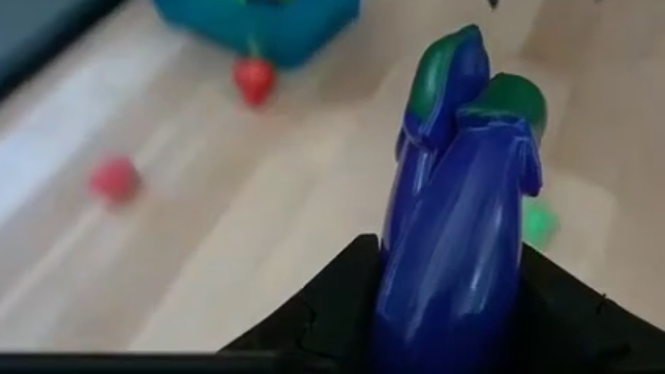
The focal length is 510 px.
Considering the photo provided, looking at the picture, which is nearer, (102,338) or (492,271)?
(492,271)

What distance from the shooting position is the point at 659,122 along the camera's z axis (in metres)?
0.341

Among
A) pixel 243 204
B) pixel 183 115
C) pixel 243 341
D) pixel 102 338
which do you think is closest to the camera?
pixel 243 341

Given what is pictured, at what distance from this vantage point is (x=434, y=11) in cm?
44.9

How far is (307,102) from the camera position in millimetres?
400

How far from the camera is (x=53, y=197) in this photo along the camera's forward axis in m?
0.371

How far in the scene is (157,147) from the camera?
0.390 m

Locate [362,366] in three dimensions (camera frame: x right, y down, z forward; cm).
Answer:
(0.5, 2.7, 7.6)

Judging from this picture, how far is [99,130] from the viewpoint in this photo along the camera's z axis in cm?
41.0

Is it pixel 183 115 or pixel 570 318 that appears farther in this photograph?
pixel 183 115

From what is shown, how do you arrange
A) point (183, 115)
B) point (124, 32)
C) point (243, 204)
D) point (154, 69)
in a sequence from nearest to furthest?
point (243, 204), point (183, 115), point (154, 69), point (124, 32)

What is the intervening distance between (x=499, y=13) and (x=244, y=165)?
26.2 cm

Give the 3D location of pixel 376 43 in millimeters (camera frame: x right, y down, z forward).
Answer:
(38, -124, 432)

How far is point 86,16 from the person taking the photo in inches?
19.29

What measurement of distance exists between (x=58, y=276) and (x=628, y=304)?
0.339 m

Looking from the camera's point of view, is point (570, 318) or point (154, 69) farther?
point (154, 69)

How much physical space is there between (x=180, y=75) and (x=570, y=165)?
0.318 m

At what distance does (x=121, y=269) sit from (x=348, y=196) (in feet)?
0.484

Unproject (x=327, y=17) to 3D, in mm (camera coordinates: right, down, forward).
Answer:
(-3, -141, 419)

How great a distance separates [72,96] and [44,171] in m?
0.081

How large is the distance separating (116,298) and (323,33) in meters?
0.253

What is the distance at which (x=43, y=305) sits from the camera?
1.043 feet

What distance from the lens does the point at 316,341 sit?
0.064 meters
